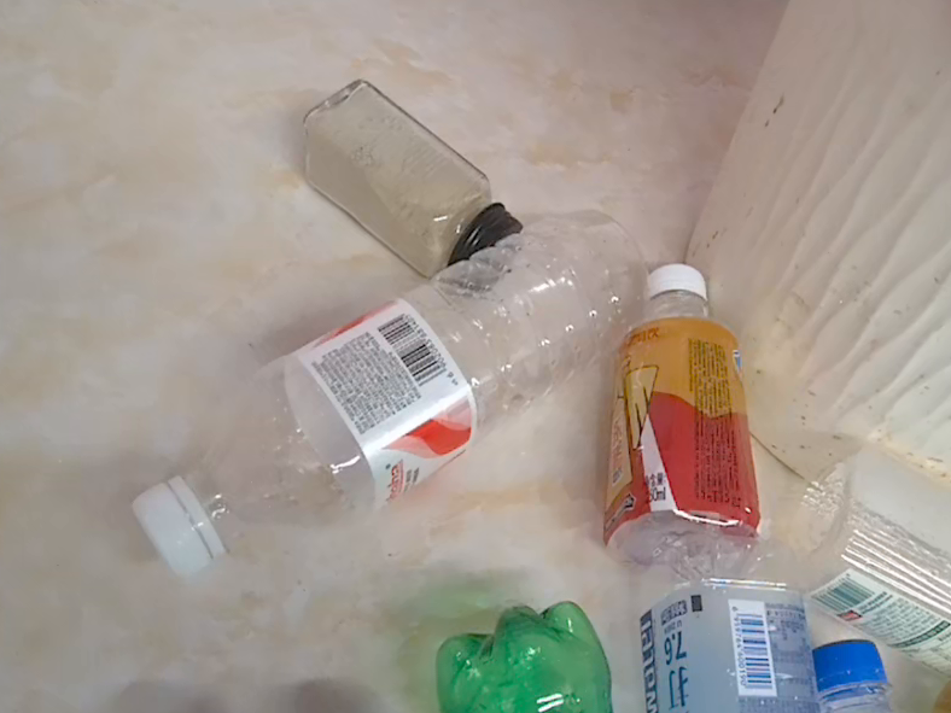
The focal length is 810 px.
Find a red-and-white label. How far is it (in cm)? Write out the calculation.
Location: (388, 374)
Edges: (347, 424), (453, 362)
Span in the image = sqrt((453 - 347)^2 + (424 - 362)^2) = 123 px
Physical span ≈ 4.5 cm
Distance = focal length * physical span / span in the image = 810 * 4.5 / 123 = 29.6 cm
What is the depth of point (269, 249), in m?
0.381
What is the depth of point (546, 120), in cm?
46.6
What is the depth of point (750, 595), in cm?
29.8
